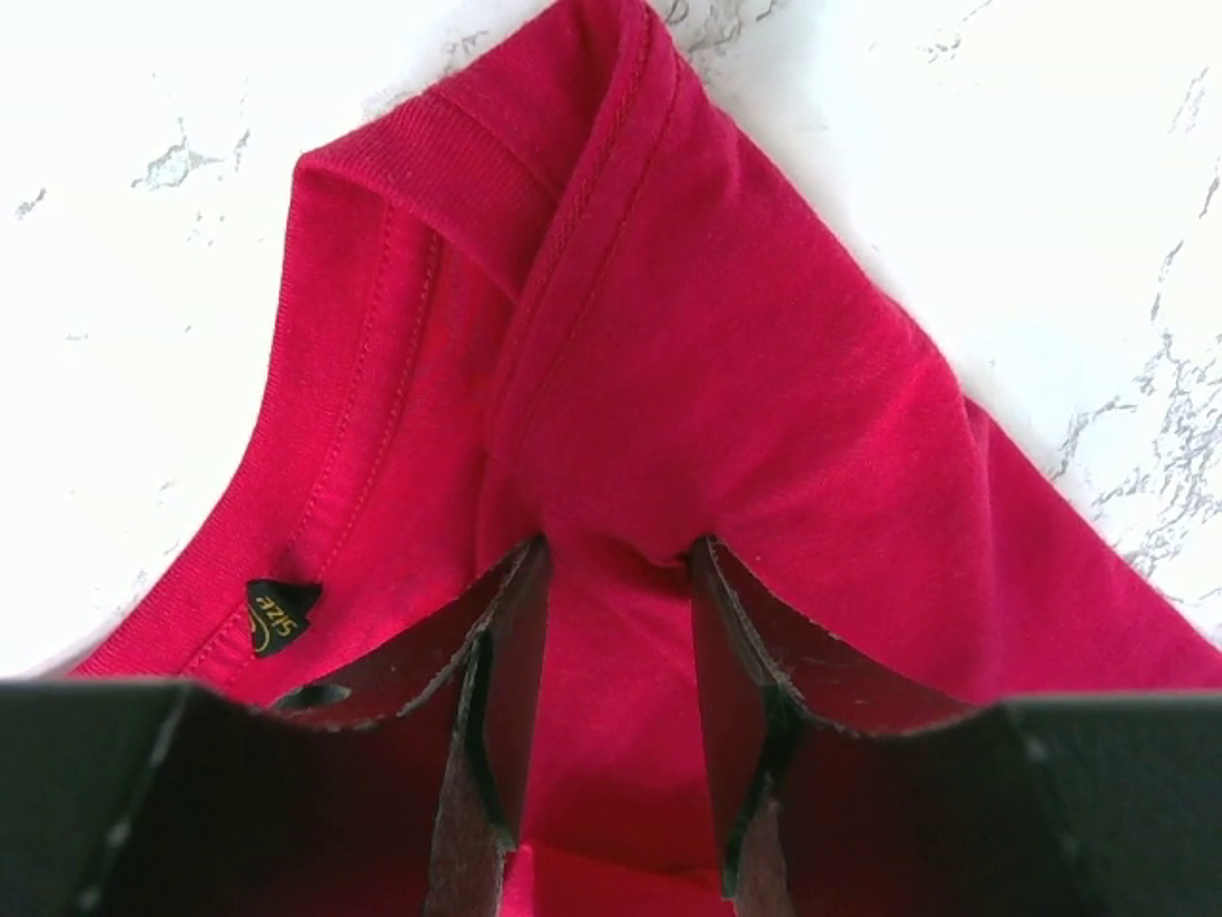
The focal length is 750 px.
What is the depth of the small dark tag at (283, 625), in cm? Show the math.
True size ≈ 1.3 cm
Endpoints: (283, 583), (283, 648)
Size in the image = 648 - 583 = 65 px
Depth = focal length · true size / size in the image = 750 · 1.3 / 65 = 15.0 cm
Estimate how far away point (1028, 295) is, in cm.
15.3
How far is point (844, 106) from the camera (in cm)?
13.2
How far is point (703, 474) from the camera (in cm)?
14.7
